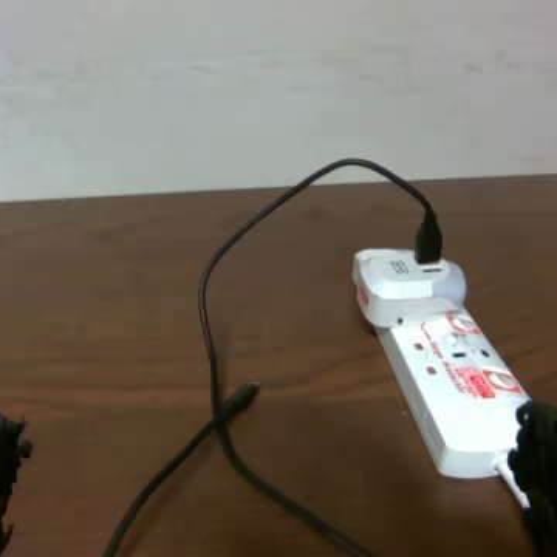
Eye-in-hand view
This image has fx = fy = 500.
Query: After the gripper moves 60 cm in its pointing direction, are the fingertips beyond the point level with the white adapter at pixel <401, 282>?
A: Yes B: No
Result: A
Query: Can you tell me whether the charger at pixel <205, 310> or the socket at pixel <452, 386> is farther from the gripper's fingertips?
A: the socket B: the charger
Result: B
Query: Horizontally in the photo, is the path from the charger at pixel <205, 310> to the white adapter at pixel <401, 282> to the right or to the left?
A: left B: right
Result: B
Query: To place the white adapter at pixel <401, 282> at the socket at pixel <452, 386>, would a person move it down or up in the picture?
A: down B: up
Result: A
